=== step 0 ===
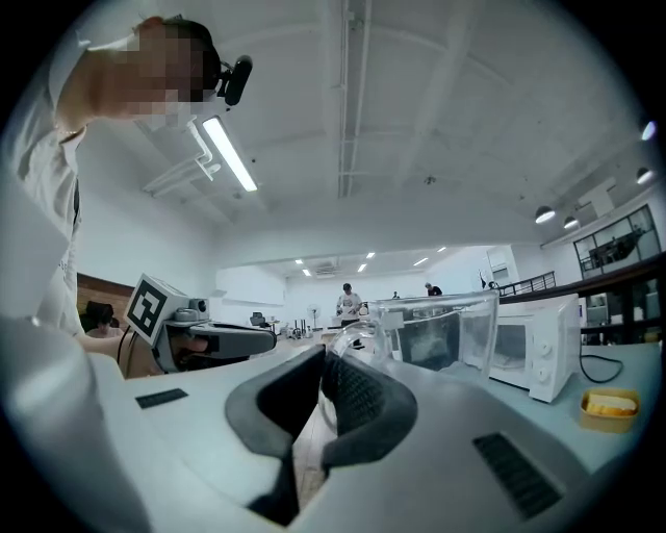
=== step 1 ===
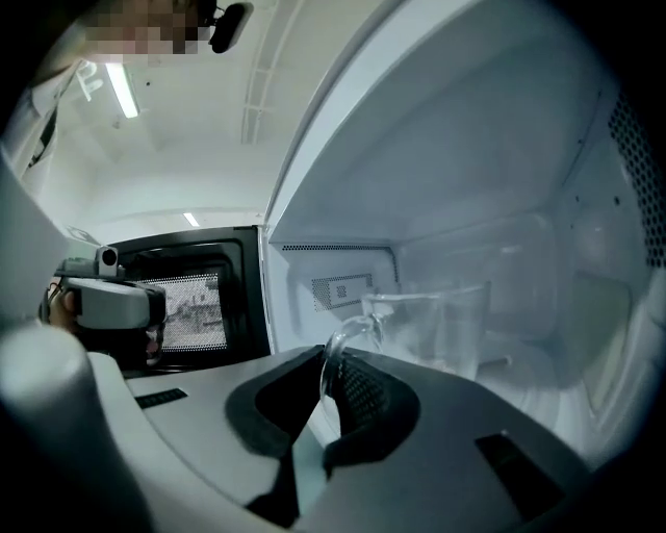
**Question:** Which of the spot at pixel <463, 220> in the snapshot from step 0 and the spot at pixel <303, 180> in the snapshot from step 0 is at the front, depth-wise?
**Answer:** The spot at pixel <303, 180> in the snapshot from step 0.

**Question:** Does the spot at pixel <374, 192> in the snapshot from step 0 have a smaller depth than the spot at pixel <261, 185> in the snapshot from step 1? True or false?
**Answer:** False.

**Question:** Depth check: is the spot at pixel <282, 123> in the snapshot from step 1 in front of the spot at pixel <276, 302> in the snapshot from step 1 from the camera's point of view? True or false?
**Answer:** False.

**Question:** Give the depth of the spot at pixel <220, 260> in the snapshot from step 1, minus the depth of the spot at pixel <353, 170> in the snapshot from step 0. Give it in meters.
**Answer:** -2.34 meters.

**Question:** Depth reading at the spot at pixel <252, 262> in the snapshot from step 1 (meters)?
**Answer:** 0.20 meters.

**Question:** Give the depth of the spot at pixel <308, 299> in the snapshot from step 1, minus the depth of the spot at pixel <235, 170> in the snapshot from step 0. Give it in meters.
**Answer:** -1.40 meters.

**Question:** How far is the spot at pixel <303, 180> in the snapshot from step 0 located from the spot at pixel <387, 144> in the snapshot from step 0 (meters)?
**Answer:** 1.61 meters.

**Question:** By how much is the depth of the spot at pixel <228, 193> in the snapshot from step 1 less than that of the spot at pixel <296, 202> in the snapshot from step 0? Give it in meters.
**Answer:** 1.12 meters.

